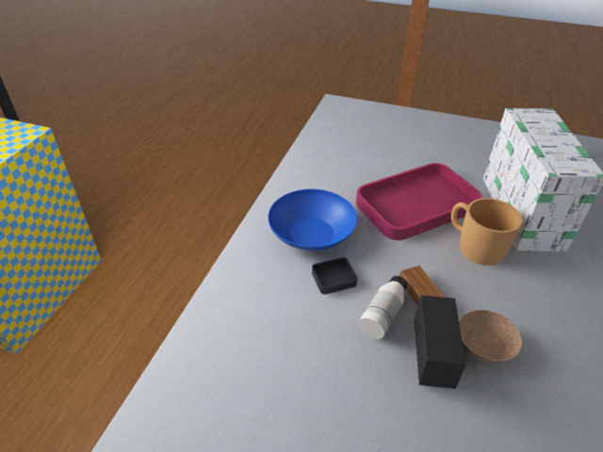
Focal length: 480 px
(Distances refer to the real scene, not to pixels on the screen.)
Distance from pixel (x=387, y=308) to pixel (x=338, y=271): 5.4 inches
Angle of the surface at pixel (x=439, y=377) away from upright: 0 degrees
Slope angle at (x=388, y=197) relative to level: 0 degrees
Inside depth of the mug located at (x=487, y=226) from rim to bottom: 3.4 inches
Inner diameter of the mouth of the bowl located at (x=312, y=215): 6.5 inches
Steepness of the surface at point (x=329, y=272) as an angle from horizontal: 1 degree
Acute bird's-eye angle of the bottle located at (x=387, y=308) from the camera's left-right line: 59 degrees
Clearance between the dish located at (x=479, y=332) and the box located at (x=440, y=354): 0.3 inches
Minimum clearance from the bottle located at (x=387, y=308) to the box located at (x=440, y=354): 1.0 inches
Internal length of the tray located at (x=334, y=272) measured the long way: 2.5 inches
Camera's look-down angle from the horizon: 42 degrees
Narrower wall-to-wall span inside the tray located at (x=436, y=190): 5.6 inches
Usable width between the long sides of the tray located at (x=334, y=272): 2.1 inches
